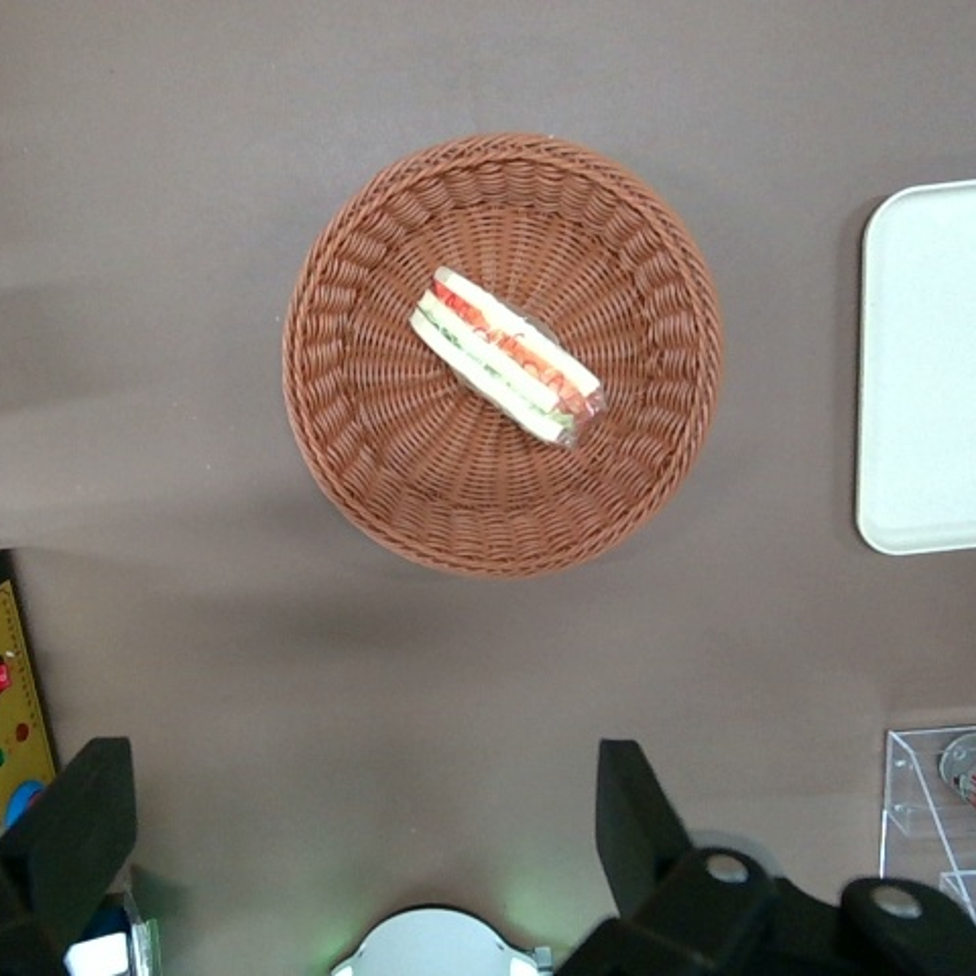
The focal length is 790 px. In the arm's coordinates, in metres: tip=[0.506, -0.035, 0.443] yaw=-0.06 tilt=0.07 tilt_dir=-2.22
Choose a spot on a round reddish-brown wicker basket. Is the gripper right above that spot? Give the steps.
Round reddish-brown wicker basket: pixel (367, 407)
Spot straight below the gripper: (432, 439)
Offset right in the picture ≈ -0.049 m
Offset up in the picture ≈ 0.025 m
Picture right, in the arm's axes = (cos(yaw), sin(yaw)) = (cos(-0.06), sin(-0.06)) = (0.998, -0.060)
Picture up, in the arm's axes = (-sin(yaw), cos(yaw)) = (0.060, 0.998)
Move = offset right * picture right + offset up * picture up = -0.049 * (0.998, -0.060) + 0.025 * (0.060, 0.998) = (-0.047, 0.028) m
Goal = tip + move = (0.506, -0.035) + (-0.047, 0.028) = (0.459, -0.007) m
Distance to move = sqrt((-0.047)^2 + 0.028^2) = 0.055 m
Lined up (within 0.02 m)? 0.055 >= 0.02, so no
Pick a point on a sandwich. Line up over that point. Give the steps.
Sandwich: pixel (507, 356)
Spot straight below the gripper: (432, 439)
Offset right in the picture ≈ 0.048 m
Offset up in the picture ≈ 0.064 m
Picture right, in the arm's axes = (cos(yaw), sin(yaw)) = (cos(-0.06), sin(-0.06)) = (0.998, -0.060)
Picture up, in the arm's axes = (-sin(yaw), cos(yaw)) = (0.060, 0.998)
Move = offset right * picture right + offset up * picture up = 0.048 * (0.998, -0.060) + 0.064 * (0.060, 0.998) = (0.052, 0.061) m
Goal = tip + move = (0.506, -0.035) + (0.052, 0.061) = (0.558, 0.026) m
Distance to move = sqrt(0.052^2 + 0.061^2) = 0.080 m
Lined up before the move (within 0.02 m)? 0.080 >= 0.02, so no
